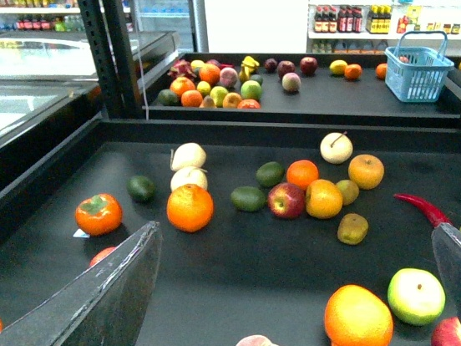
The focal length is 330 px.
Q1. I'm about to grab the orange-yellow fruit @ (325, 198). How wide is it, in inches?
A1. 3.1 in

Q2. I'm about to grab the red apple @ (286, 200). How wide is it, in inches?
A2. 3.1 in

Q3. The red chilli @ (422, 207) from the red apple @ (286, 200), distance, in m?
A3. 0.313 m

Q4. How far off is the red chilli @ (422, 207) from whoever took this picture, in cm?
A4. 74.9 cm

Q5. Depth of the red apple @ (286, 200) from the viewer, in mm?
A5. 710 mm

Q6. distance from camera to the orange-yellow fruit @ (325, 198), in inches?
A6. 28.1 in

